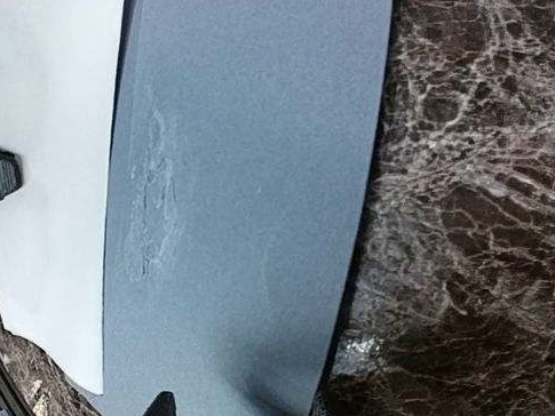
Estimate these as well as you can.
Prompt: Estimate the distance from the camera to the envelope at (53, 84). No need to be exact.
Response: 14 centimeters

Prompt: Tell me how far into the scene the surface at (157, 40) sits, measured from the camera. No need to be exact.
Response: 12 centimeters

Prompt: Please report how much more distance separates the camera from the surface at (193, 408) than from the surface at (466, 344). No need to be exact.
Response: 4 centimeters

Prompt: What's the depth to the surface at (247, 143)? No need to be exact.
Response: 10 centimeters

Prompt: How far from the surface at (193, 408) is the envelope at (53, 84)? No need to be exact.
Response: 14 centimeters

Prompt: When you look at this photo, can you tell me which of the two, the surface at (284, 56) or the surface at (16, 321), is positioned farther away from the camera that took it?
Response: The surface at (16, 321)

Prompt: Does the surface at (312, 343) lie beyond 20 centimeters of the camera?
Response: No

